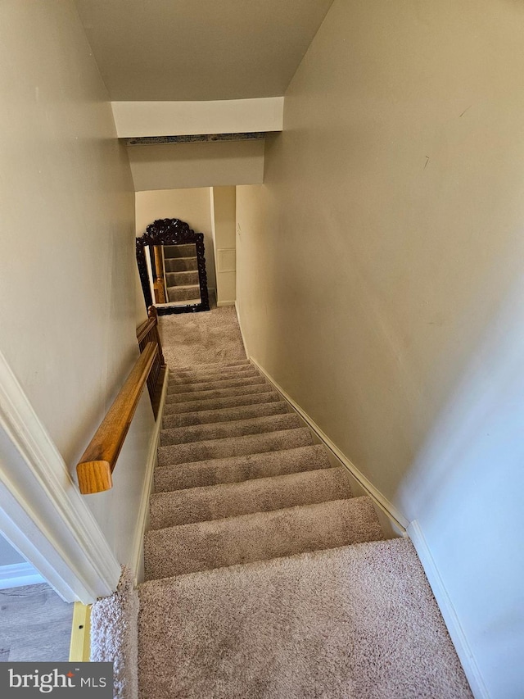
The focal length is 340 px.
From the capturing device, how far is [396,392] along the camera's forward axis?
1.10 m

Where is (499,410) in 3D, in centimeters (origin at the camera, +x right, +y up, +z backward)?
(51, -13, -73)

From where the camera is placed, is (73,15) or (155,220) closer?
(73,15)

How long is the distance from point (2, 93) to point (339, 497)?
1654 mm

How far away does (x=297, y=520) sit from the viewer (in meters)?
1.28

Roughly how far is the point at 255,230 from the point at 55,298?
2.93 meters

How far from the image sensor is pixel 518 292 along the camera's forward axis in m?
0.63

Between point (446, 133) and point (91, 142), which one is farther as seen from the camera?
point (91, 142)

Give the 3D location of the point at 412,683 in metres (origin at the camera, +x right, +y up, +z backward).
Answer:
(0.39, -0.86, -0.88)

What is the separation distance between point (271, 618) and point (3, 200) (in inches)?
46.4

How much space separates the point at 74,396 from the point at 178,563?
2.43ft

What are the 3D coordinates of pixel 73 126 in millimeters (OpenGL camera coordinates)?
(-585, 690, -1055)

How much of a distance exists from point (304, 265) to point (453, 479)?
51.7 inches

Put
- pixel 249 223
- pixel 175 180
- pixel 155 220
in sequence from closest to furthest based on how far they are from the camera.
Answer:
pixel 175 180 → pixel 249 223 → pixel 155 220

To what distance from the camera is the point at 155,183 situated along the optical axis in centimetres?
280

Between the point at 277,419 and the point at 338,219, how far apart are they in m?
1.41

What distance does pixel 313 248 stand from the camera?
170 cm

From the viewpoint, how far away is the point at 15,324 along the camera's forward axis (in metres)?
0.57

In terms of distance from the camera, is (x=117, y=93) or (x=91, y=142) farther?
(x=117, y=93)

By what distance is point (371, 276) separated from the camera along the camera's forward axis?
1156 mm

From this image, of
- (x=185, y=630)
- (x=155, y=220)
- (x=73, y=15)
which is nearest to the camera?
(x=185, y=630)

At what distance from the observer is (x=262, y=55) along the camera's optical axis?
5.54 feet

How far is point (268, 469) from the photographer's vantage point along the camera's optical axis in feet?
5.66
